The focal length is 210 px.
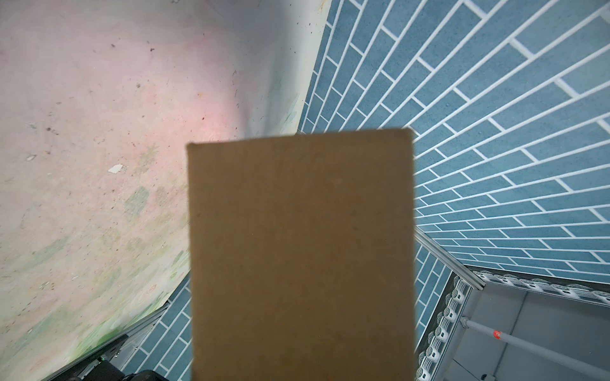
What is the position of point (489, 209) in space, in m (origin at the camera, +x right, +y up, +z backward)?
(0.494, -0.003, -0.547)

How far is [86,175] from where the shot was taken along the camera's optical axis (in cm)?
17.2

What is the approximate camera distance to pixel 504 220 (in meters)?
0.54

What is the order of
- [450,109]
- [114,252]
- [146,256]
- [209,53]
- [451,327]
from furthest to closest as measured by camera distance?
[451,327] → [450,109] → [146,256] → [114,252] → [209,53]

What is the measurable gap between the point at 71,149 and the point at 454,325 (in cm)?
115.3

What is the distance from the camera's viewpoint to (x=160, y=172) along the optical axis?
25.0 cm

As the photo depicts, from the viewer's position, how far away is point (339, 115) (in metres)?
0.64

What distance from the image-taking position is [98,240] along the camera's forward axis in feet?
0.75

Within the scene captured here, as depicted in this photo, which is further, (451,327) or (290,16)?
(451,327)

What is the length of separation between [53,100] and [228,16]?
15.1 cm

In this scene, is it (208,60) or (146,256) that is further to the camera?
(146,256)

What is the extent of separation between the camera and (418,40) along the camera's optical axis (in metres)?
0.36

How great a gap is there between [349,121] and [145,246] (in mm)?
570

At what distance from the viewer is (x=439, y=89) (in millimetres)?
401

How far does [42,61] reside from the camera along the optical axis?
11.1 centimetres

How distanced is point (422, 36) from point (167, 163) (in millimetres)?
434

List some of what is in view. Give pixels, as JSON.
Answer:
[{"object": "cardboard", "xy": [300, 247]}]

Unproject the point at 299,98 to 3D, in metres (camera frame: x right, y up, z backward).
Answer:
(0.008, 0.270, -0.565)
